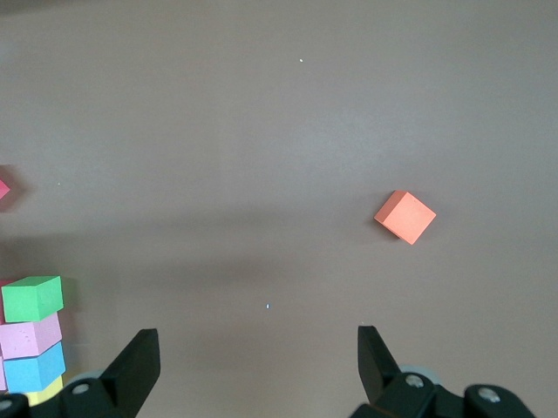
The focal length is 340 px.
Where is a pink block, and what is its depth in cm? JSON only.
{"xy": [23, 339], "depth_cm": 56.5}
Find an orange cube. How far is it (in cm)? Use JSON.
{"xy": [404, 213], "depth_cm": 52.7}
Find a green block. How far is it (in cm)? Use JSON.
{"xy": [31, 298], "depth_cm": 55.9}
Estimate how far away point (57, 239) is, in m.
0.61
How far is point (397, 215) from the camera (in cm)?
52.8
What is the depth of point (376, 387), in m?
0.12
